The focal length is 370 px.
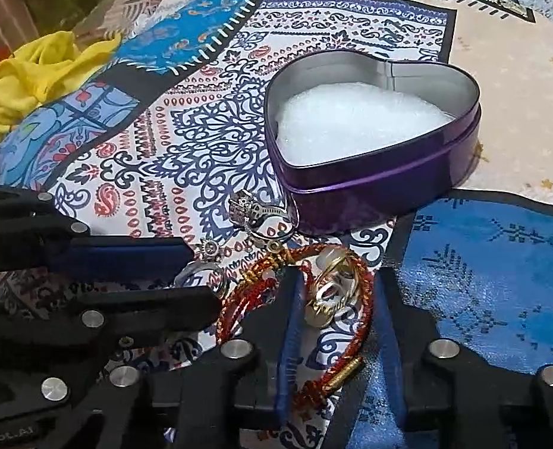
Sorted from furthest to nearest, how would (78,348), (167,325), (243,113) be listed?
1. (243,113)
2. (167,325)
3. (78,348)

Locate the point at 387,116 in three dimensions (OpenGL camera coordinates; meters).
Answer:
(0.051, 0.051, -0.161)

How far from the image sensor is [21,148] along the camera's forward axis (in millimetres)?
189

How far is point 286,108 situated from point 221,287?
3.57 inches

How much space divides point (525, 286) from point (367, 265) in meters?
0.060

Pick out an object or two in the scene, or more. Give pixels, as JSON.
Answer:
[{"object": "stone ring", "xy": [253, 209]}, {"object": "bracelet", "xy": [256, 289]}, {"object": "yellow cloth", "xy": [18, 81]}]

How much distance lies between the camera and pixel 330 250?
0.140m

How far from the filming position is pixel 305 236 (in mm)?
151

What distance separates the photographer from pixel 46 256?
0.385 ft

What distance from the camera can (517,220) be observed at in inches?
4.88

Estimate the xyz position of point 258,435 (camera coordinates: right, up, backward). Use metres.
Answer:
(-0.008, -0.065, -0.100)

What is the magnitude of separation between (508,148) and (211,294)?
15.2 centimetres

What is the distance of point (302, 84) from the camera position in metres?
0.186

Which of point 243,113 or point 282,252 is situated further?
point 243,113

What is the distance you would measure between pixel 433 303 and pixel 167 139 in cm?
16.3

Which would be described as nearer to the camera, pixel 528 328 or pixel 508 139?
pixel 528 328

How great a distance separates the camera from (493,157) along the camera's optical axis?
151mm

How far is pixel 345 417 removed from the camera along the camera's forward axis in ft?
0.335
